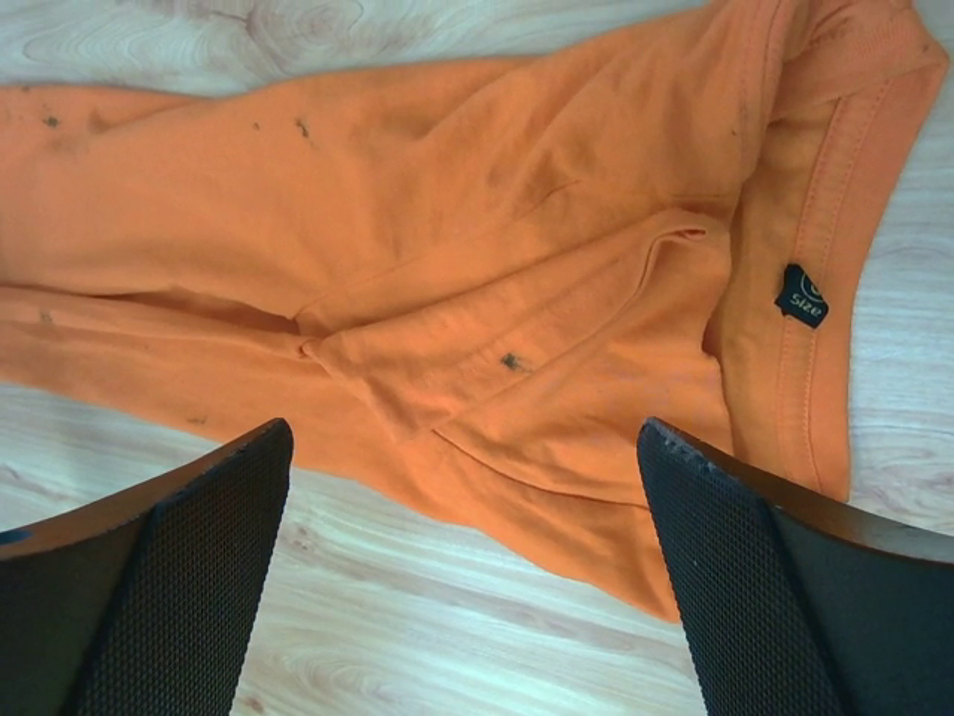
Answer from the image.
what sideways direction should the small dark label move in to be centred in the image horizontally?
Answer:
left
relative to the small dark label, is the orange t-shirt at (468, 267) left or right in the picture?
Answer:
left
Is the small dark label more than 4 cm wide from edge to edge? Answer yes or no.
Answer:
no
